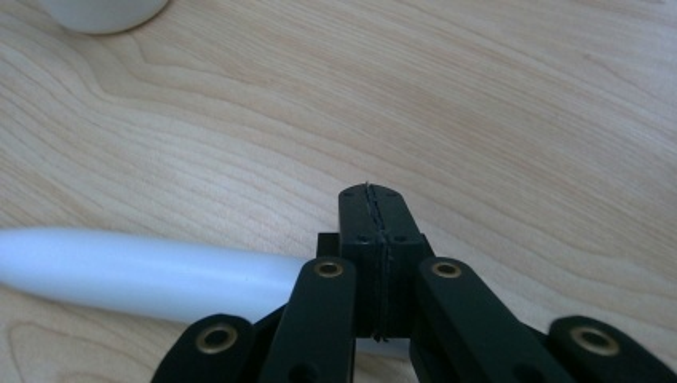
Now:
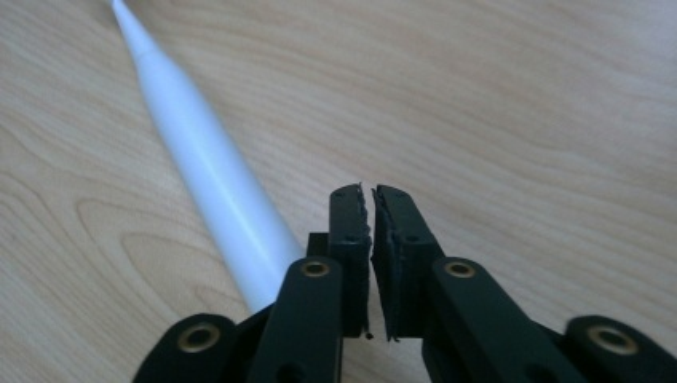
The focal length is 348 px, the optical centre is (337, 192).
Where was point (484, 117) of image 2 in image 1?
[511, 209]
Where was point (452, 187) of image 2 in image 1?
hidden
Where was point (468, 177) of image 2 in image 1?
hidden
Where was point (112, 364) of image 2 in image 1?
out of view
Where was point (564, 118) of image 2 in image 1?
[611, 211]
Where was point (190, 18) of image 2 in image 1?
[163, 78]
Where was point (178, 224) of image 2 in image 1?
[131, 359]
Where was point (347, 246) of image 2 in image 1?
on the gripper
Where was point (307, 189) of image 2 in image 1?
hidden
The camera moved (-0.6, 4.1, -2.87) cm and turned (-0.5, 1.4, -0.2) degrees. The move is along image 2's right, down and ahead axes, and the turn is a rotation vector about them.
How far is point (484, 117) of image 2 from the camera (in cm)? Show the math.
In image 1: (511, 209)
Lens distortion: small
Corrected for the turn = (511, 209) rotated by (0.5, -1.4, 0.2) degrees = (500, 206)
Parallax in y = 206 − 117 = 89 px
Pixels from centre = 206 − 192 = 14 px
Depth = (focal length × move down − pixels from centre × move ahead) ÷ parallax = (348 × 4.1 − 14 × (-2.87)) ÷ 89 = (1426.8 − (-40.18)) ÷ 89 = 1466.98 ÷ 89 = 16.5 cm
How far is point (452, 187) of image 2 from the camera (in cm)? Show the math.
In image 1: hidden, so can't triangulate
Depth ≈ 14.6 cm
